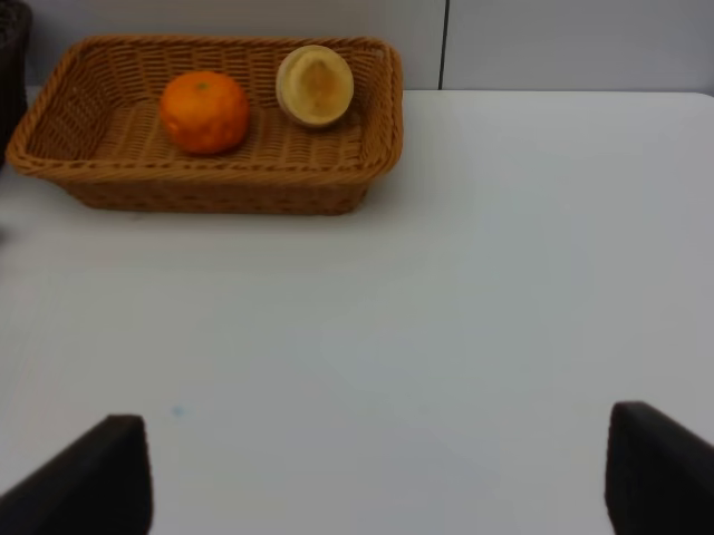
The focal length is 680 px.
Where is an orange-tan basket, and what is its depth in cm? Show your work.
Pixel: (223, 190)
Endpoints: (21, 121), (402, 127)
Span in pixels = sqrt((402 - 21)^2 + (127 - 121)^2) = 381 px
Real span ≈ 31.6 cm
Depth = focal length * real span / span in pixels = 680 * 31.6 / 381 = 56.4 cm
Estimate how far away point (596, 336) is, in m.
0.504
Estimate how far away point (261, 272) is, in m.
0.545
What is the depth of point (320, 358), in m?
0.485
